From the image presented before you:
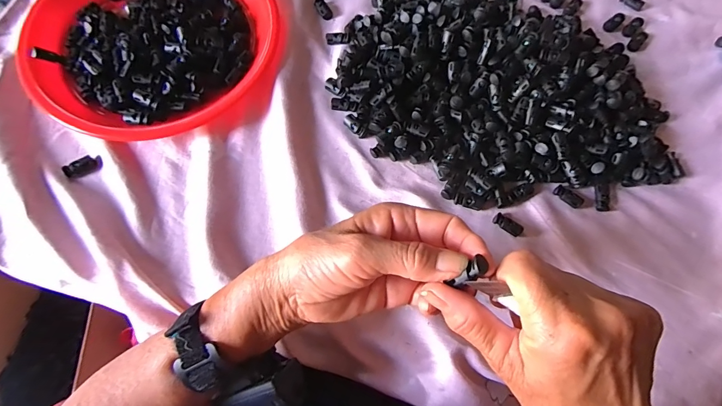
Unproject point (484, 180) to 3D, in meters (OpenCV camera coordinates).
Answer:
(0.117, -0.022, 0.352)

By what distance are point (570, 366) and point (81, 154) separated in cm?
43.3

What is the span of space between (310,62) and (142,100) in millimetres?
175

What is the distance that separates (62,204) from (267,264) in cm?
22.8

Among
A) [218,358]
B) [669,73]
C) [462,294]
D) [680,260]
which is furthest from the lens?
[669,73]

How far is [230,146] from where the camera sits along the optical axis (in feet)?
1.220

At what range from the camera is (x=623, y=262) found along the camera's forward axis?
34.7 cm

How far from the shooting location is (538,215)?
0.357 metres

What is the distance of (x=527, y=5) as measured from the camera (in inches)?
17.48

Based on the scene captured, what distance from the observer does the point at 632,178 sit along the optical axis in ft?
1.198

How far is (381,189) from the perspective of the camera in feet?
1.192

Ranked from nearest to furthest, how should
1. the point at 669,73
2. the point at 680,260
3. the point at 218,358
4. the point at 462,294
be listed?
the point at 462,294 < the point at 218,358 < the point at 680,260 < the point at 669,73

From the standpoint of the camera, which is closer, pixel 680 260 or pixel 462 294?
pixel 462 294

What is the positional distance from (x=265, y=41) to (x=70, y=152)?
0.734ft

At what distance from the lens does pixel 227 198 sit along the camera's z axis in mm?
351

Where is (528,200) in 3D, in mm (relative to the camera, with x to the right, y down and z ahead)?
(165, -3, 364)

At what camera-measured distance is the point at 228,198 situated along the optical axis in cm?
35.1

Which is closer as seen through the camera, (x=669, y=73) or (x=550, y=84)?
(x=550, y=84)

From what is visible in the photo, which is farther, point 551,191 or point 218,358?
point 551,191

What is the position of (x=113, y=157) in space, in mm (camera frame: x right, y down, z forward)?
(-240, -44, 358)

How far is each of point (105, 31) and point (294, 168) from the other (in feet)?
0.843

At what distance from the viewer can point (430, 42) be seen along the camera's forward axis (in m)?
0.374

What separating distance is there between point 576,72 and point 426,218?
0.855 ft
